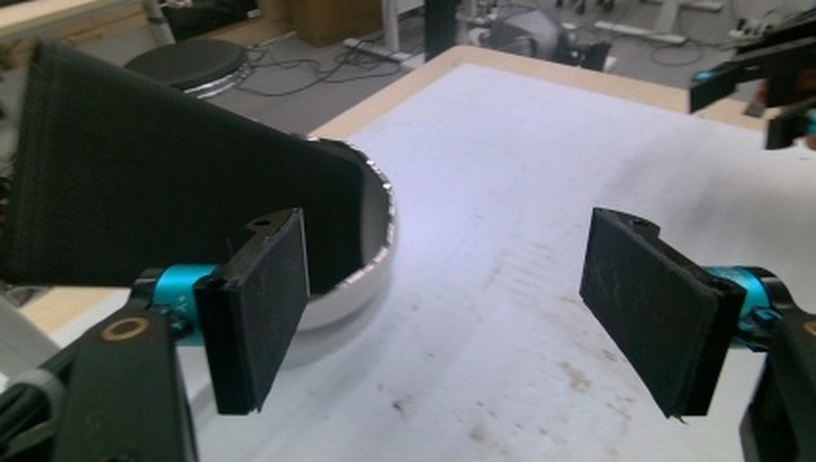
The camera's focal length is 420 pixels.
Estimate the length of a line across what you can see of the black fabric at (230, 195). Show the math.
True size ≈ 17.6 cm
Endpoints: (16, 159), (358, 217)
Apparent size = √((358 − 16)² + (217 − 159)²) = 347 px
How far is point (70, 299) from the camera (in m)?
0.35
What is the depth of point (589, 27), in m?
2.48
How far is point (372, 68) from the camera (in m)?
2.25
